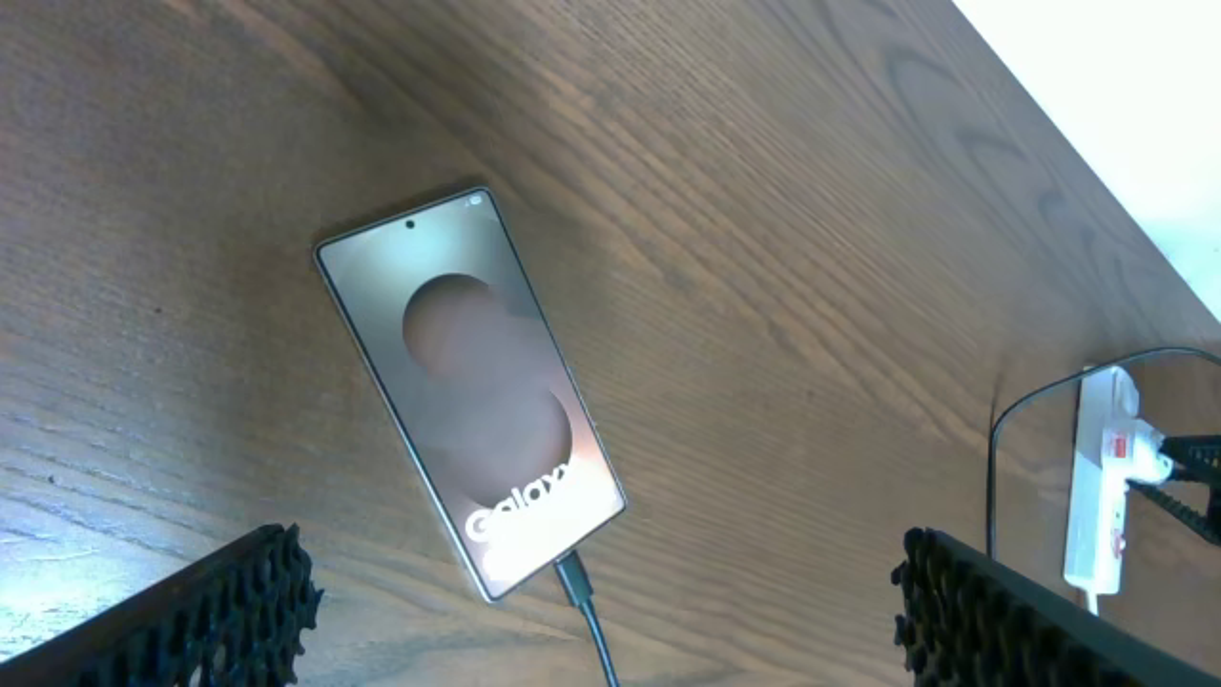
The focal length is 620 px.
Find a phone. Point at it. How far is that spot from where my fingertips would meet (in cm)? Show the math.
Where the fingertips would meet: pixel (610, 564), depth ≈ 9.5 cm
Phone: pixel (422, 273), depth ≈ 25.2 cm
Ahead = object depth - fingertip depth = 25.2 - 9.5 = 15.7 cm
Right of the fingertips ≈ -7.8 cm
Down from the fingertips ≈ -6.2 cm
Distance = sqrt(ahead^2 + right^2 + down^2) = sqrt(15.7^2 + (-7.8)^2 + (-6.2)^2) = 18.6 cm
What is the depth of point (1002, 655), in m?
0.08
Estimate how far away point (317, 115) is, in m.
0.24
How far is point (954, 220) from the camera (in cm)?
49.0
